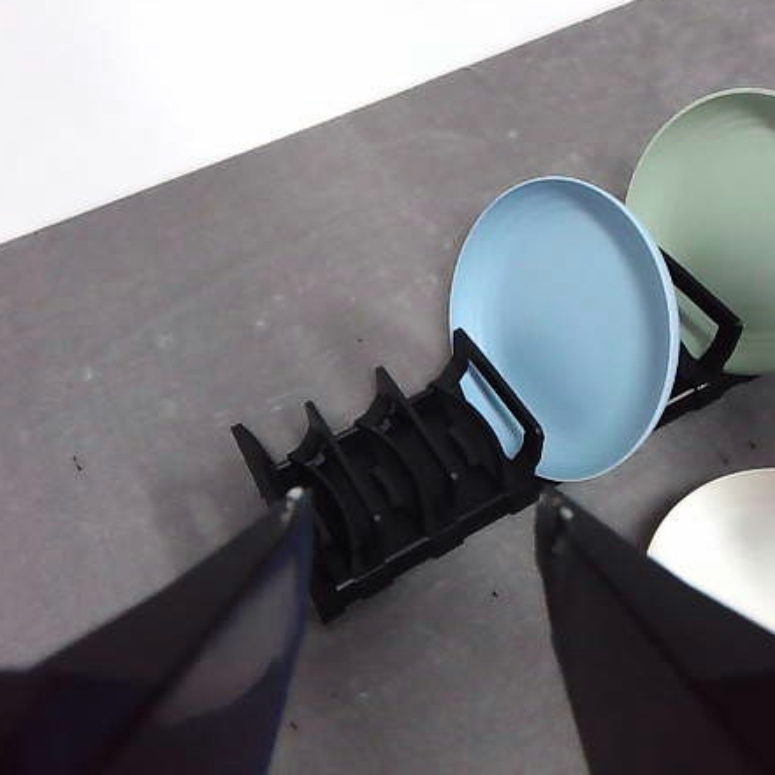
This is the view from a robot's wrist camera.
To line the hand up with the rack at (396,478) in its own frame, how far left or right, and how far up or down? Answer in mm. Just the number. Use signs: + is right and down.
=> [-20, 210]
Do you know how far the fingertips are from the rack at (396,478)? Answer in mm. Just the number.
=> 439
